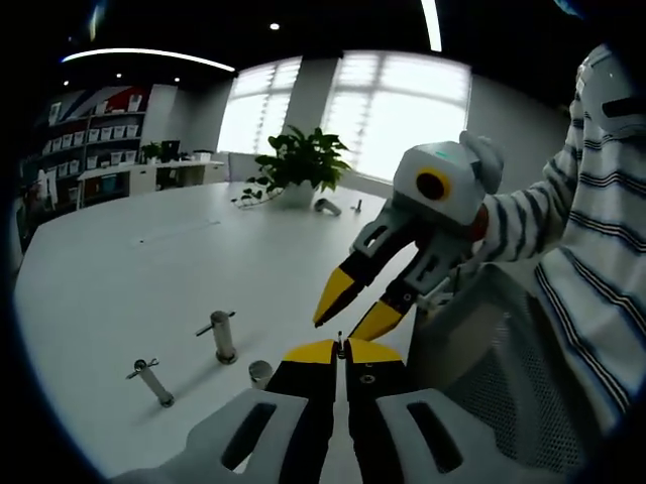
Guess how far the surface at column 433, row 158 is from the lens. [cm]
about 12.8 cm
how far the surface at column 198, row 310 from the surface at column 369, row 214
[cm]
about 95.7 cm
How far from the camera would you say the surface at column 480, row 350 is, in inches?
about 7.9 in
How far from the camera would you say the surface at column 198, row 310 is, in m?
about 0.253 m
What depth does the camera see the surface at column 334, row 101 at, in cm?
about 233.5 cm
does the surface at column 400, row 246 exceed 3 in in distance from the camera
yes
